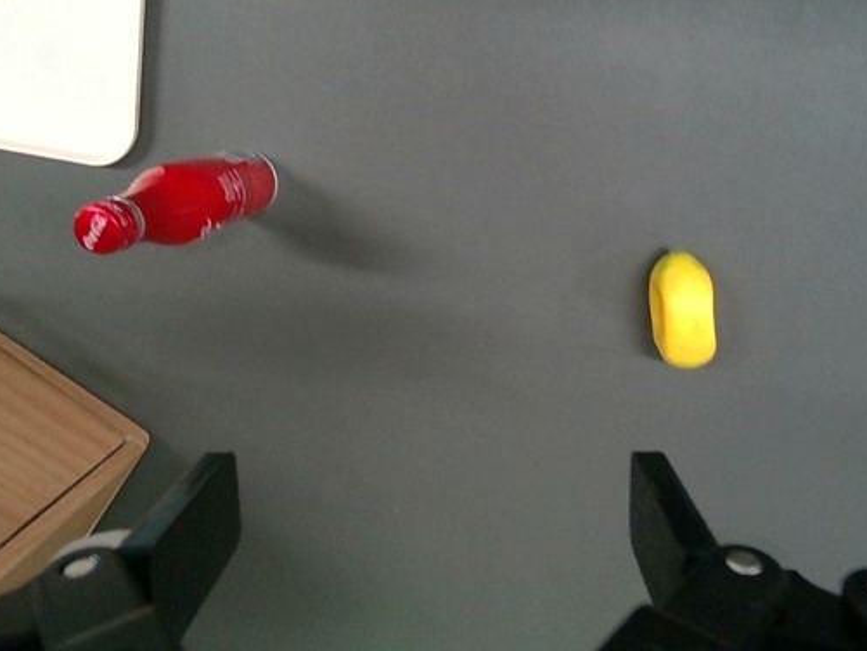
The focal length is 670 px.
Q1. What move do the gripper fingers need, in their own frame, to reach the bottle?
A1. left: 16.2 centimetres, up: 4.3 centimetres and forward: 24.2 centimetres

Q2. Tell me how far into the scene the cap near 108,225 sits, measured from the camera.
A2. 34.1 centimetres

Q3. How do I reposition the tool tip sideways and up or down so it's aimed at the cap near 108,225?
A3. left: 17.7 centimetres and up: 3.4 centimetres

